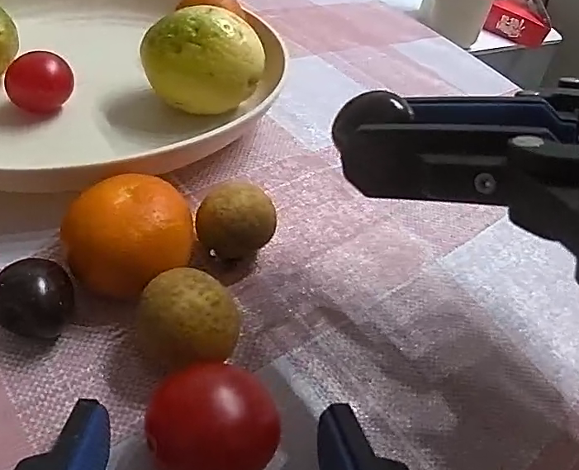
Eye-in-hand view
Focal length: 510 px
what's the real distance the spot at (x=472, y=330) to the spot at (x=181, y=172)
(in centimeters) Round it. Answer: About 13 centimeters, straight-line.
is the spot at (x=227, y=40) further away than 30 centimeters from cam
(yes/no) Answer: no
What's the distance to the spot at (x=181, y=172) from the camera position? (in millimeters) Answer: Roughly 201 millimeters.
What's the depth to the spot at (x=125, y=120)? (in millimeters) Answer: Looks like 218 millimeters.
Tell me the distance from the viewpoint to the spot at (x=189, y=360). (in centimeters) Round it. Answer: That's 13 centimeters.
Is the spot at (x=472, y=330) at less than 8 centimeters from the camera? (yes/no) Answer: no
